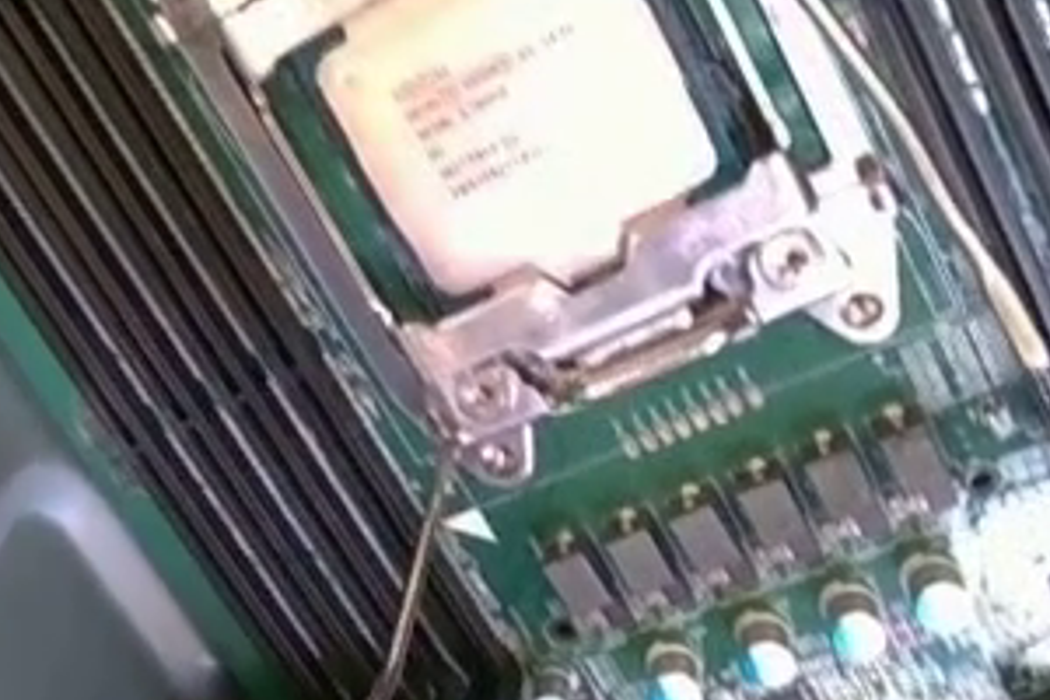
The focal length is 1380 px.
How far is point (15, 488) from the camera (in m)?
0.22
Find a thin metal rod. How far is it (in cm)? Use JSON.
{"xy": [404, 631], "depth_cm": 22.2}
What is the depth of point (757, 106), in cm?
17.5
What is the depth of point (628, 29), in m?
0.17
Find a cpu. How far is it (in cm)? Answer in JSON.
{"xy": [519, 124], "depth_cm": 18.2}
